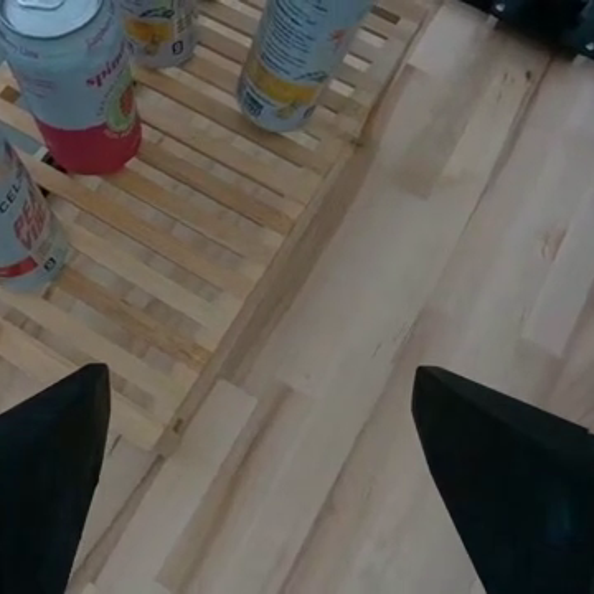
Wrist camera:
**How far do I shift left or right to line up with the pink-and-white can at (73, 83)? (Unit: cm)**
8.9 left

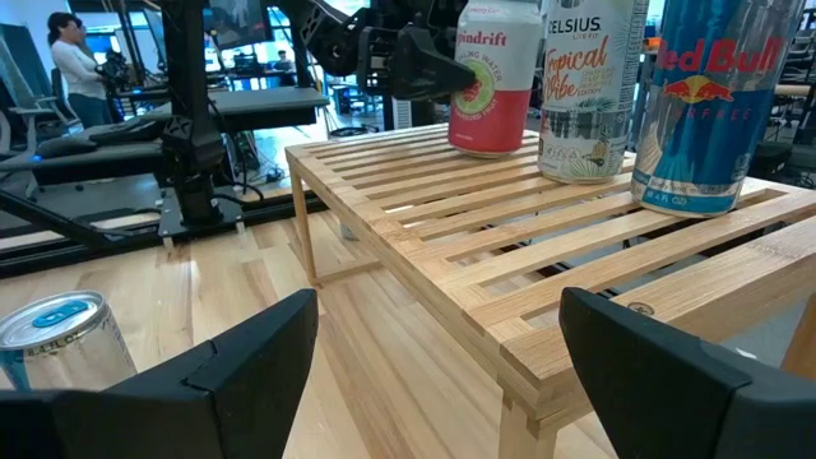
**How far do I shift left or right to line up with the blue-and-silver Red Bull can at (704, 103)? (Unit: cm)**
13.5 right

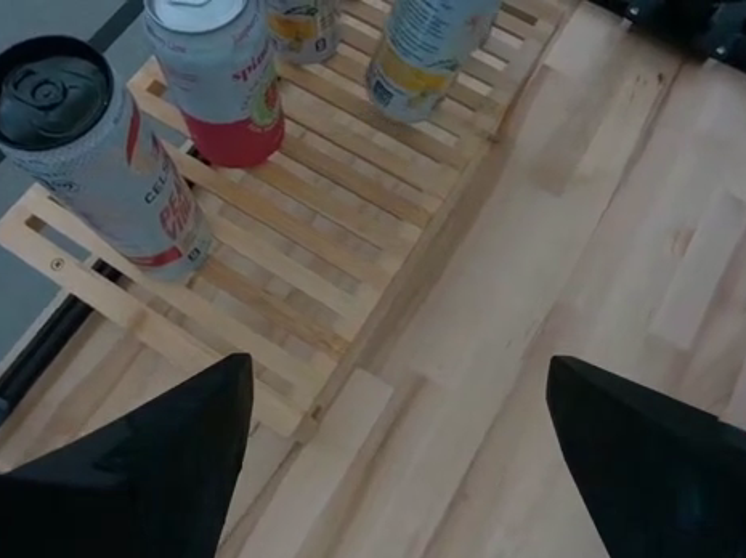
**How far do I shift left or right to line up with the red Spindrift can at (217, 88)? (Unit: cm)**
9.1 left

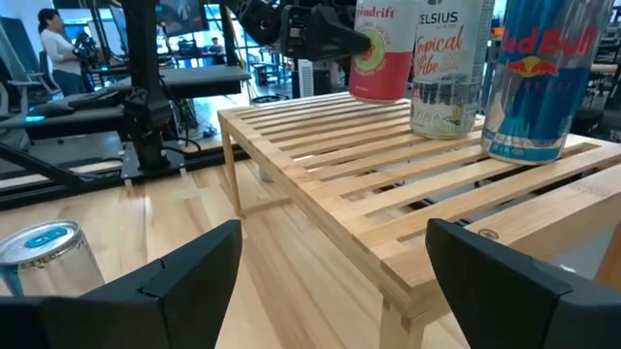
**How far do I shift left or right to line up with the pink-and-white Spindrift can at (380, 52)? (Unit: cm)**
6.4 right

